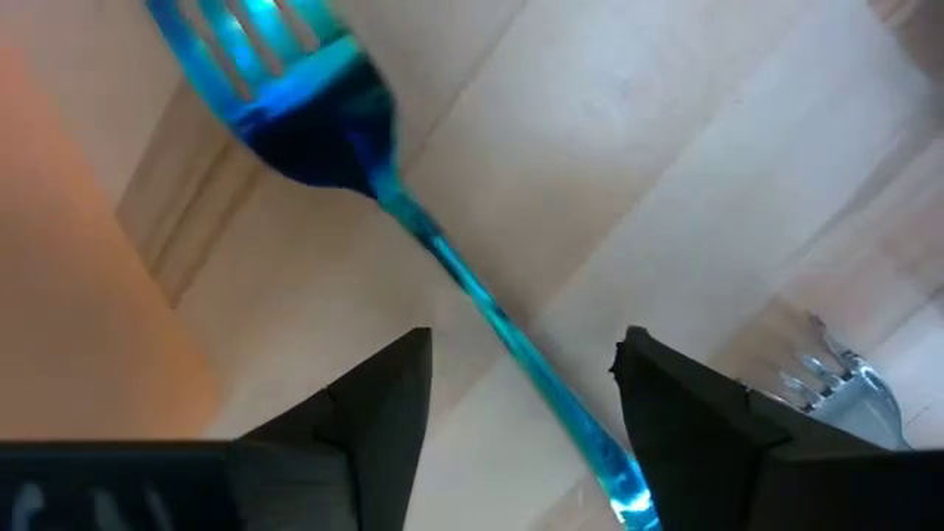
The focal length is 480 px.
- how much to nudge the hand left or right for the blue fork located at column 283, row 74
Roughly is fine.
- 4 cm left or so.
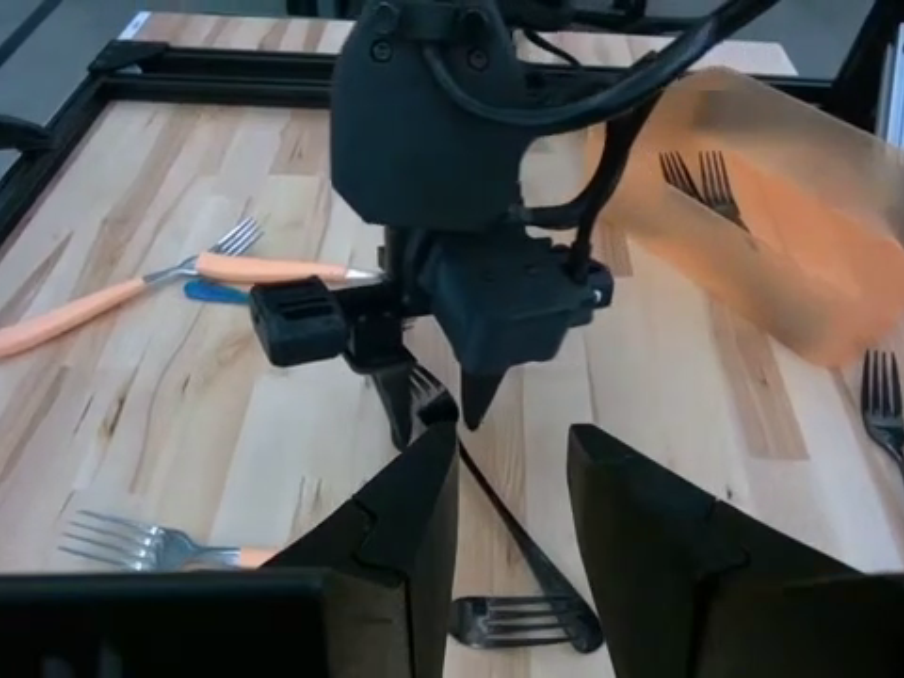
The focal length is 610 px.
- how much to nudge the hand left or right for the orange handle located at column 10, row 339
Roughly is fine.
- 31 cm left or so.
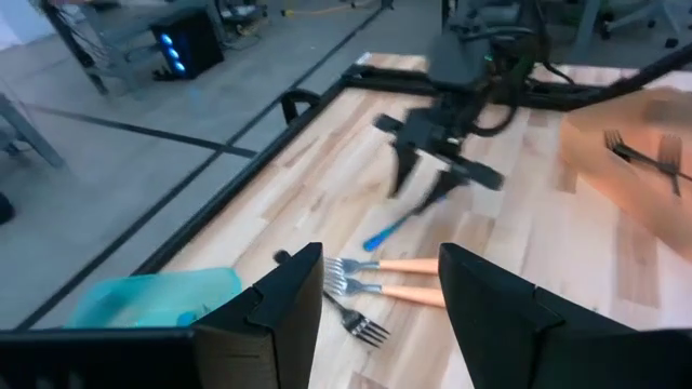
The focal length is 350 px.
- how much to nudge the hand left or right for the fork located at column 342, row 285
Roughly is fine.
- 2 cm left or so.
